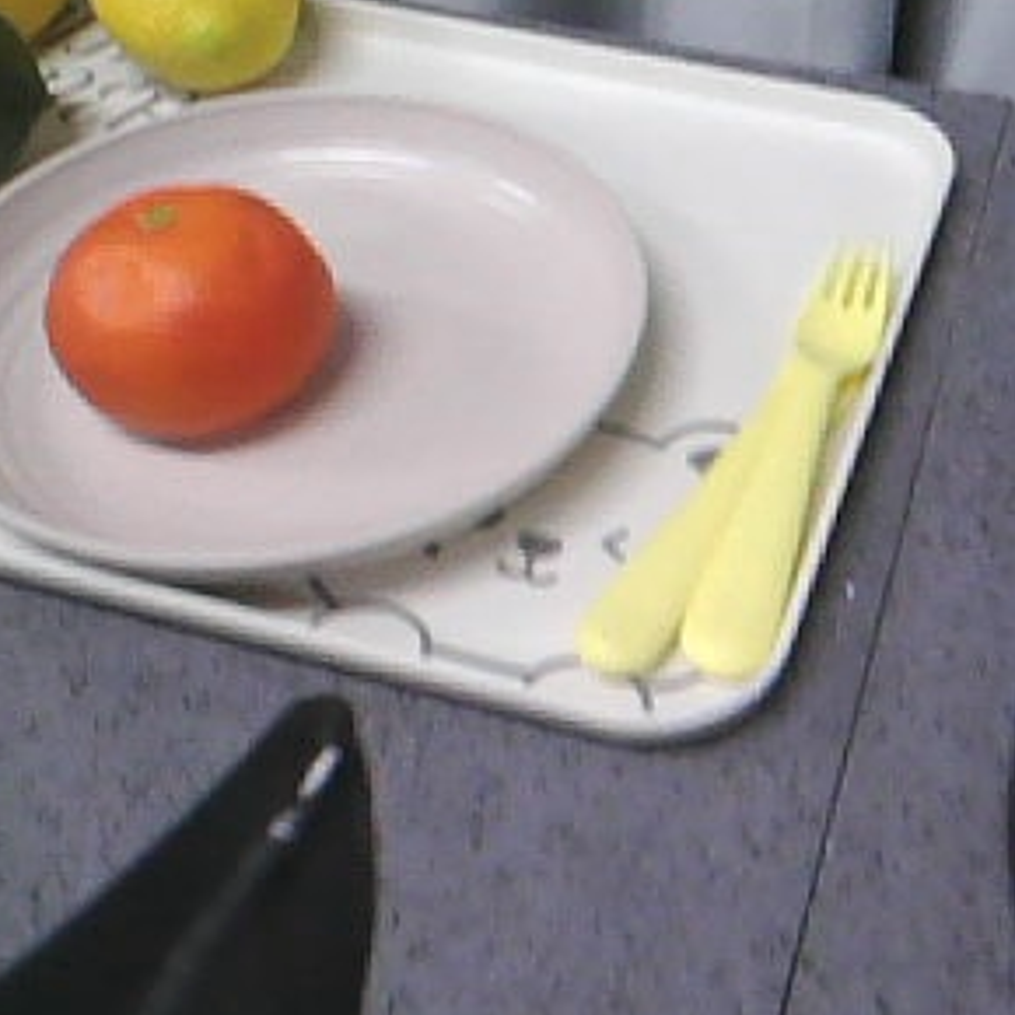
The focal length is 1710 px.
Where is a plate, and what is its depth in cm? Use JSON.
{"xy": [488, 267], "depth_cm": 52.8}
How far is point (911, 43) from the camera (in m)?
0.624
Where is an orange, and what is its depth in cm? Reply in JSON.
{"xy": [190, 302], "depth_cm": 43.3}
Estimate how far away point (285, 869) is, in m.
0.091
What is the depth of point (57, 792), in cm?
38.8
